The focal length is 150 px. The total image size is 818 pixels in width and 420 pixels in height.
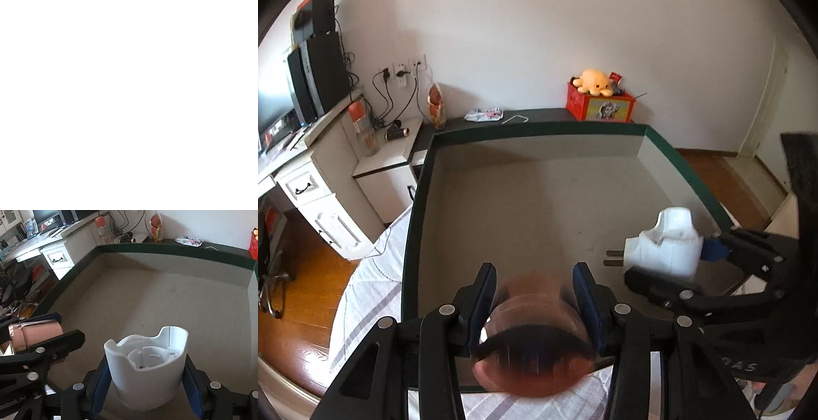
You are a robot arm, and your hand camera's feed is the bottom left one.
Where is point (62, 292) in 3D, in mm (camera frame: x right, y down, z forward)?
(-106, -36, 219)

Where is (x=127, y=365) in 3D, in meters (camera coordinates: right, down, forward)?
(-0.001, 0.025, 0.073)

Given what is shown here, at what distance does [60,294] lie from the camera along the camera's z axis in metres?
0.22

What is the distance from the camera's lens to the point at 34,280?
1.85m

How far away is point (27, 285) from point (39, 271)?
65.1cm

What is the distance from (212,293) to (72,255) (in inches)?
35.03

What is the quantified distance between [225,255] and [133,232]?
1.10 m

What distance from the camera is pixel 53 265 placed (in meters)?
0.97

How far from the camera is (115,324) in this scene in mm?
196

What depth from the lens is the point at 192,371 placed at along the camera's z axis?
0.08 m

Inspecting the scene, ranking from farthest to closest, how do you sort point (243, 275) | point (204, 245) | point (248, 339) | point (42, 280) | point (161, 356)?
point (42, 280)
point (204, 245)
point (243, 275)
point (248, 339)
point (161, 356)

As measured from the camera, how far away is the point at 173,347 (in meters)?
0.10

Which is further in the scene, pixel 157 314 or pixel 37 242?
pixel 37 242

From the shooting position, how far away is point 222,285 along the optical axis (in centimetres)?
19.1

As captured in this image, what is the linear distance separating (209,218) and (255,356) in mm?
1039

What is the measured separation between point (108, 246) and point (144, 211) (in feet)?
3.08

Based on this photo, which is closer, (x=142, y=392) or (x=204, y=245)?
(x=142, y=392)

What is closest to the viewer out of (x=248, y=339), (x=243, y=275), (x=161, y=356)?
(x=161, y=356)

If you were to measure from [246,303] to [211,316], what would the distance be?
0.205 ft

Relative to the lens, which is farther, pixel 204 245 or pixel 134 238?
pixel 134 238

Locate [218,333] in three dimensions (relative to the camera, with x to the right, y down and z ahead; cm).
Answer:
(10.2, 2.1, 14.9)

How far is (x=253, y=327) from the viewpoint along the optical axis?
130 millimetres

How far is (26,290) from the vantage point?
1.40m
